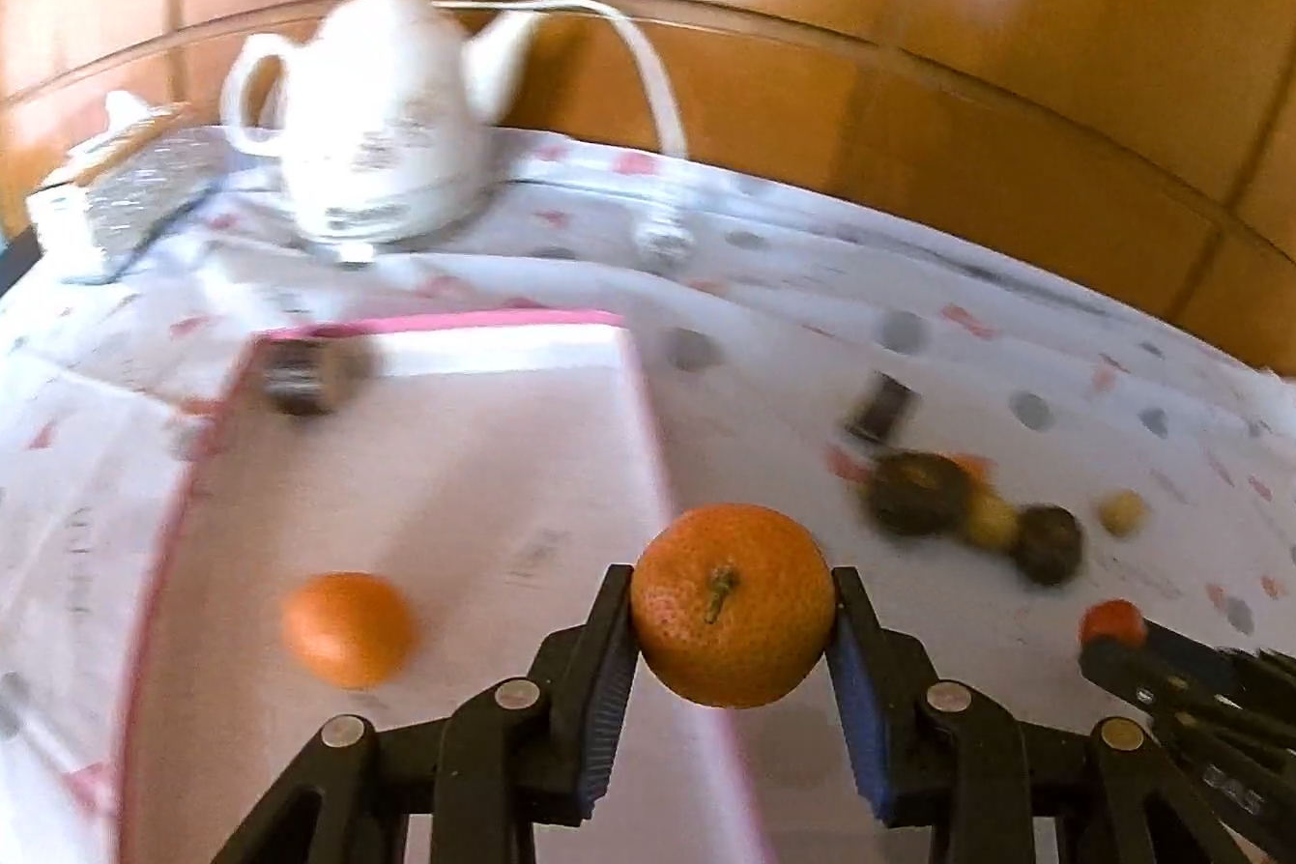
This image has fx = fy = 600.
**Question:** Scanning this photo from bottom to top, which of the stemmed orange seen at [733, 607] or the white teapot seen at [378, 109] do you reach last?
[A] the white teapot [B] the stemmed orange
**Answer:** A

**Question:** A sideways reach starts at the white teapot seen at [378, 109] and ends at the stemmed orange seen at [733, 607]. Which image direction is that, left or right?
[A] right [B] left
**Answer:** A

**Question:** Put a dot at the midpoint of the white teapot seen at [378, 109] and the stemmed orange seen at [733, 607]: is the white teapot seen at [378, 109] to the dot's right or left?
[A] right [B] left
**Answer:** B

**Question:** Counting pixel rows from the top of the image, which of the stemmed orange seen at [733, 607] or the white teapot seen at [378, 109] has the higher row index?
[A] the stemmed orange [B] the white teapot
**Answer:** A

